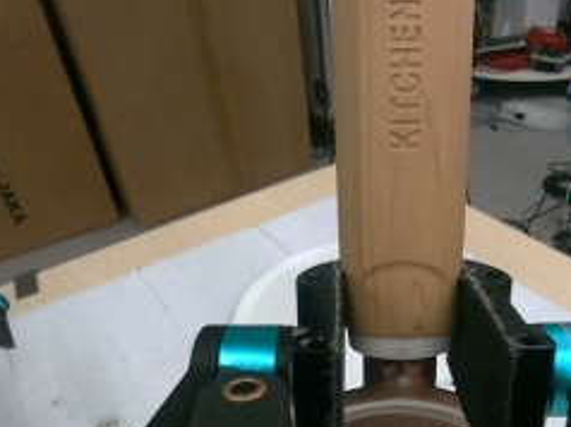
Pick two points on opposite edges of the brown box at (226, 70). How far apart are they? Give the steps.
Actual size ≈ 73.5 cm
Opposite edges: (93, 115), (298, 46)
Apparent size = sqrt((298 - 93)^2 + (115 - 46)^2) = 216 px
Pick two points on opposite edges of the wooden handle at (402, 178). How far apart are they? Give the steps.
Actual size ≈ 2.3 cm
Opposite edges: (339, 178), (464, 178)
Apparent size = 464 - 339 = 125 px
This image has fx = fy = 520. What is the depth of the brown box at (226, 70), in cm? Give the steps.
Distance = focal length * actual size / apparent size = 520 * 73.5 / 216 = 176.9 cm
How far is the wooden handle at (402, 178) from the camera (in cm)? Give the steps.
Distance = focal length * actual size / apparent size = 520 * 2.3 / 125 = 9.6 cm
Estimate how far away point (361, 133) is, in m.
0.092
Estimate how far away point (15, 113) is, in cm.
151.7
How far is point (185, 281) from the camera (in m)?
0.484
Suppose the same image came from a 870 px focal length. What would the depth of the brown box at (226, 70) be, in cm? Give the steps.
Distance = focal length * actual size / apparent size = 870 * 73.5 / 216 = 296.0 cm
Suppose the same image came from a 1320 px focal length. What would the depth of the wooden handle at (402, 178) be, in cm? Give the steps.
Distance = focal length * actual size / apparent size = 1320 * 2.3 / 125 = 24.3 cm
